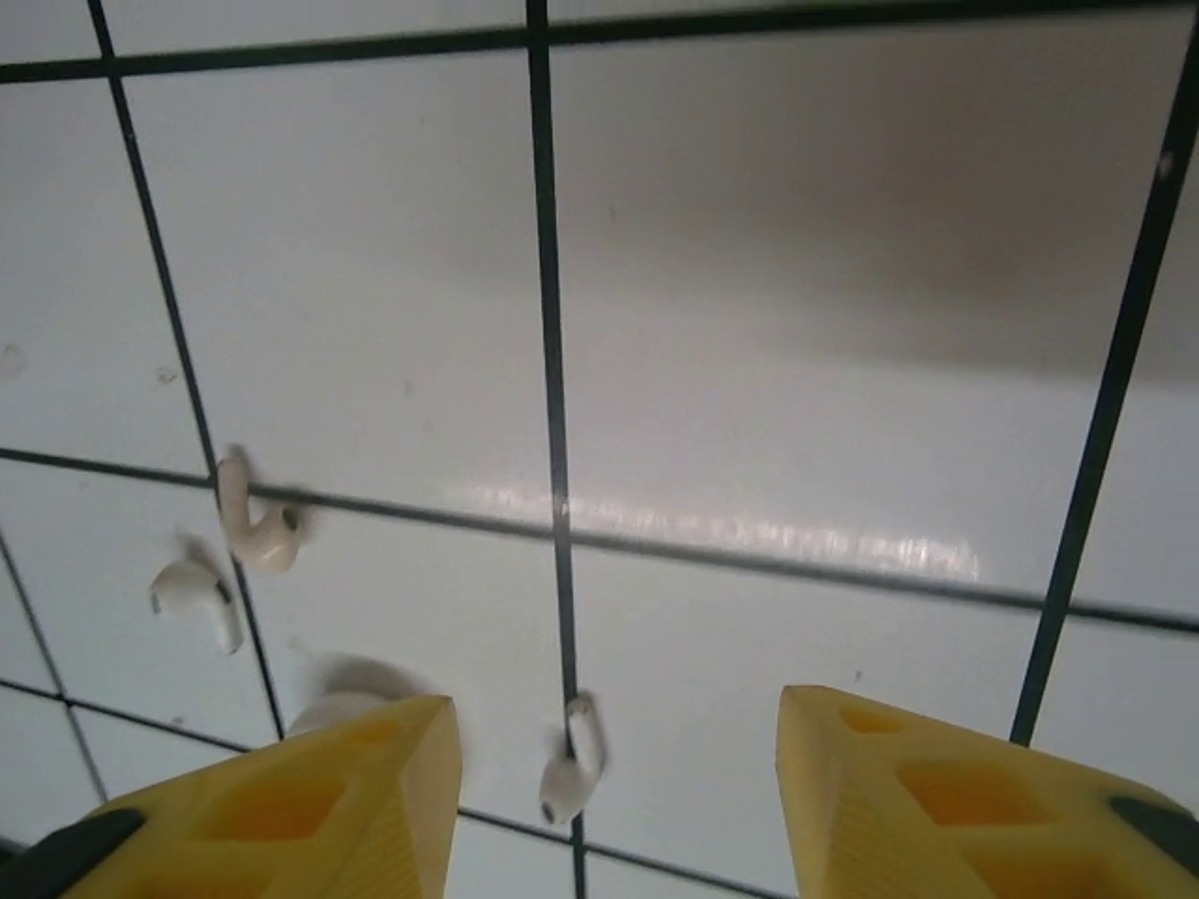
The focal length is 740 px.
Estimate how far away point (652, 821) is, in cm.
19.5
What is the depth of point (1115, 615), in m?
0.14
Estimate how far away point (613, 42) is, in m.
0.12
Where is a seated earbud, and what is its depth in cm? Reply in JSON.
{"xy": [568, 781], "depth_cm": 18.7}
